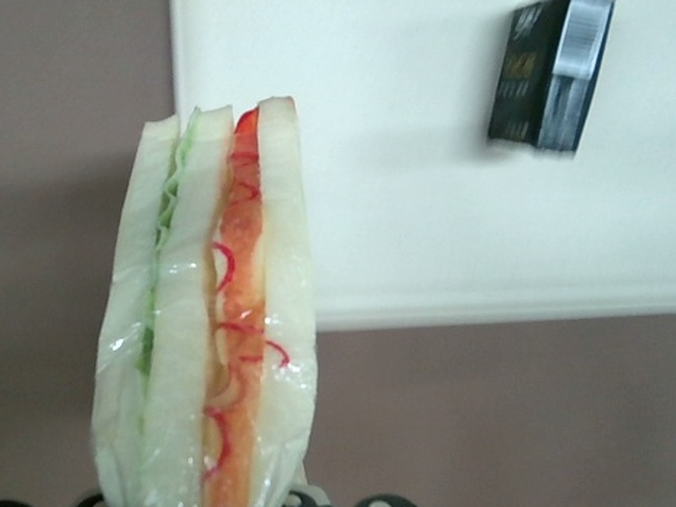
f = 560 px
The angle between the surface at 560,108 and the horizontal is 3°.
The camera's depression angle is 71°.
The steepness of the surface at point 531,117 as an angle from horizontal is 86°.
